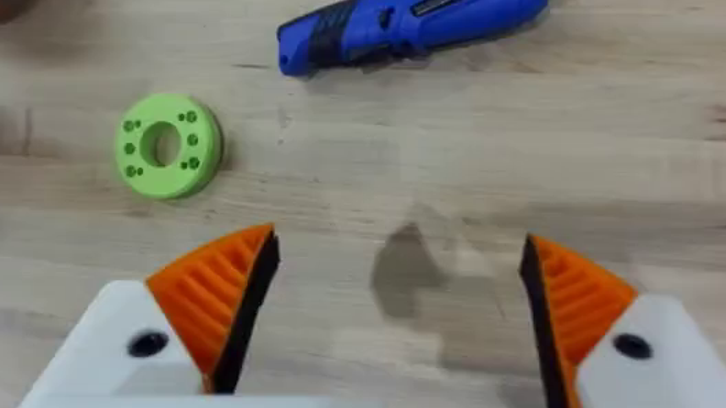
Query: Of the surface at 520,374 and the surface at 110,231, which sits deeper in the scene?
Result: the surface at 110,231
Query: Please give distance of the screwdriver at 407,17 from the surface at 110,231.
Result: 310 mm
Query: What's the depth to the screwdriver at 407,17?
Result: 360 mm
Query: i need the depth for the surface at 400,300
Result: 388 mm
